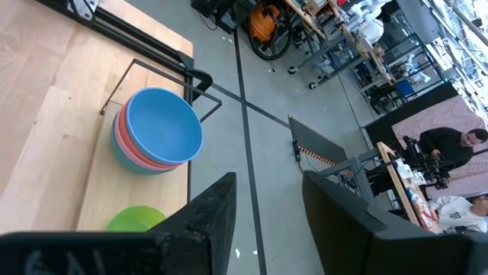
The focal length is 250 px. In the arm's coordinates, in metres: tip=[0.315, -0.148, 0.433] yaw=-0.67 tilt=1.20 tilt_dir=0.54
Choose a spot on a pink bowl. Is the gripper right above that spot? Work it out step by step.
Pink bowl: at (123, 146)
Going straight down, the gripper lands: below the picture
Offset right in the picture ≈ -0.007 m
Offset up in the picture ≈ 0.192 m
Picture right, in the arm's axes = (cos(yaw), sin(yaw)) = (cos(-0.67), sin(-0.67)) = (0.784, -0.621)
Picture up, in the arm's axes = (-sin(yaw), cos(yaw)) = (0.621, 0.784)
Move = offset right * picture right + offset up * picture up = -0.007 * (0.784, -0.621) + 0.192 * (0.621, 0.784) = (0.114, 0.155) m
Target = tip + move = (0.315, -0.148) + (0.114, 0.155) = (0.429, 0.007) m
Length of the move = sqrt(0.114^2 + 0.155^2) = 0.192 m
Lined up (within 0.02 m)? 0.192 >= 0.02, so no
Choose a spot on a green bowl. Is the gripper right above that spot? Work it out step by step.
Green bowl: at (138, 218)
Going straight down, the gripper lands: below the picture
Offset right in the picture ≈ 0.075 m
Offset up in the picture ≈ 0.117 m
Picture right, in the arm's axes = (cos(yaw), sin(yaw)) = (cos(-0.67), sin(-0.67)) = (0.784, -0.621)
Picture up, in the arm's axes = (-sin(yaw), cos(yaw)) = (0.621, 0.784)
Move = offset right * picture right + offset up * picture up = 0.075 * (0.784, -0.621) + 0.117 * (0.621, 0.784) = (0.131, 0.045) m
Target = tip + move = (0.315, -0.148) + (0.131, 0.045) = (0.446, -0.103) m
Length of the move = sqrt(0.131^2 + 0.045^2) = 0.139 m
Lined up (within 0.02 m)? 0.139 >= 0.02, so no
